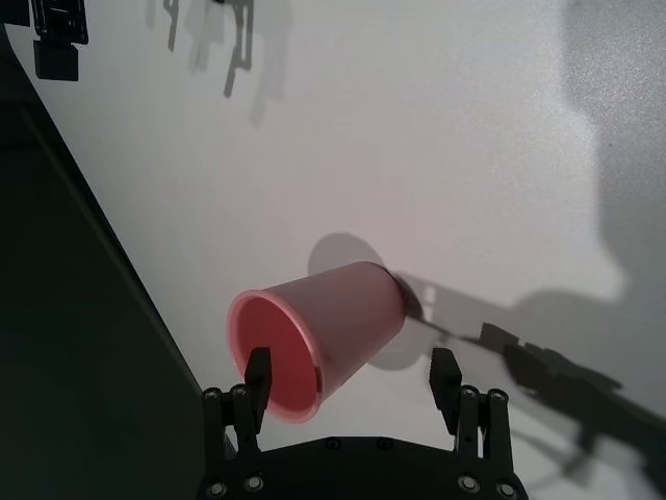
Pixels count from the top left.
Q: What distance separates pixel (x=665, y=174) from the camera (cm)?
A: 14.4
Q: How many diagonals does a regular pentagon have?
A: A regular pentagon has five diagonals.
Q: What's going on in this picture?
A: A black two-fingered gripper is positioned around a pink cup on a pale surface, with shadows falling across it.
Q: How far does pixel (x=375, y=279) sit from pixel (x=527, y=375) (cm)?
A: 8.8
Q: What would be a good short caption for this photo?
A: Robot gripper reaching for a pink cup
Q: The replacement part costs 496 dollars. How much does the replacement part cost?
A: 496 dollars
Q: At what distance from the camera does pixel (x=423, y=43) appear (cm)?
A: 19.1
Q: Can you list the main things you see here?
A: Pink cup, black gripper, pale surface, shadows
